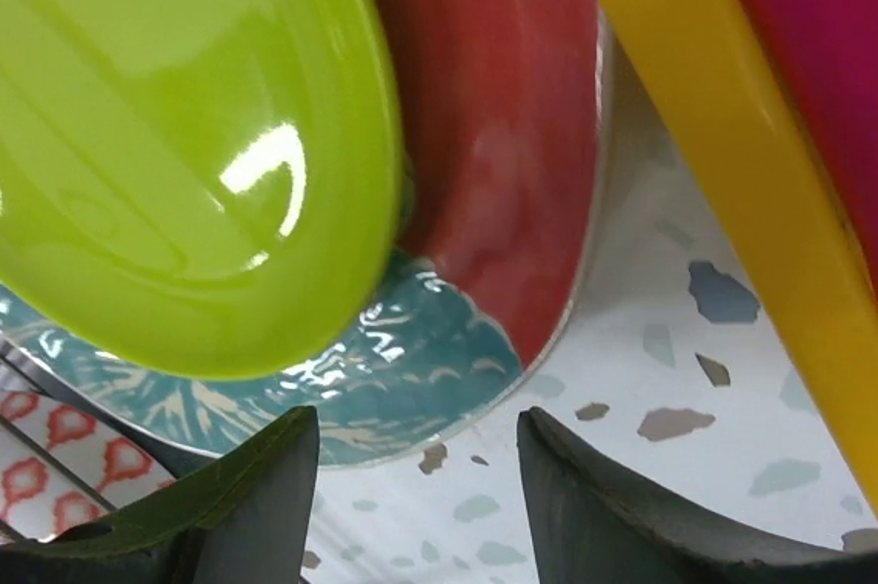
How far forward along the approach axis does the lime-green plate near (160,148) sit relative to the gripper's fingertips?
About 0.06 meters, forward only.
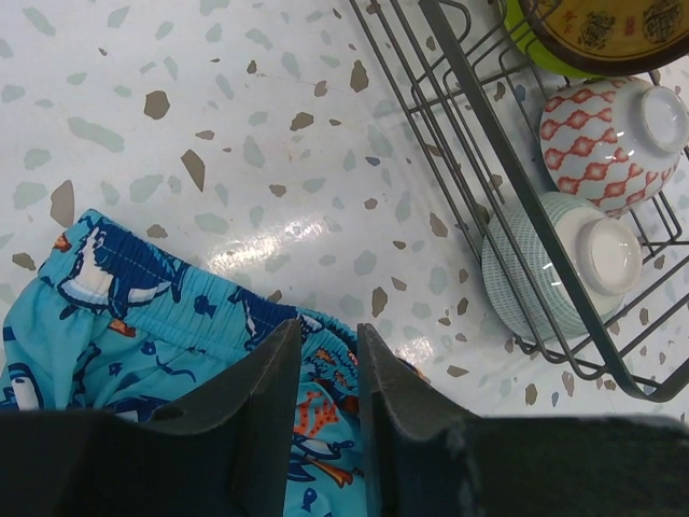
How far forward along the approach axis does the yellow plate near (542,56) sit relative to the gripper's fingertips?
About 0.25 meters, forward only.
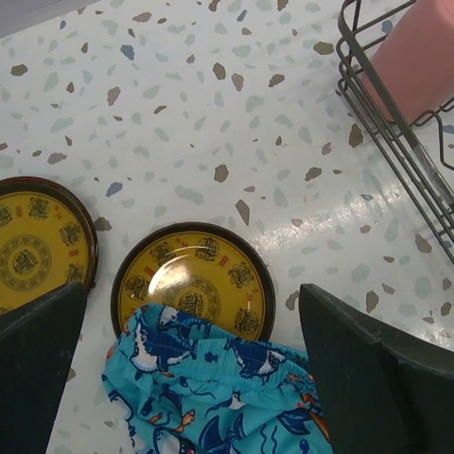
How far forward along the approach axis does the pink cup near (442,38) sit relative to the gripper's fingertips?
About 0.18 meters, forward only.
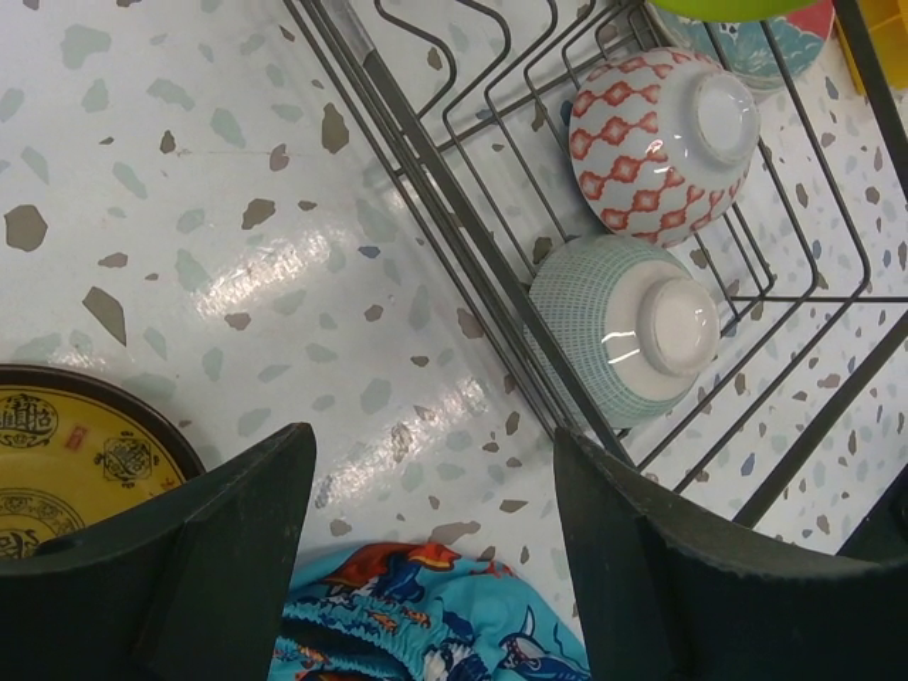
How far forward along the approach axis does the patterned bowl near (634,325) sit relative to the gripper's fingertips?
About 0.10 meters, forward only.
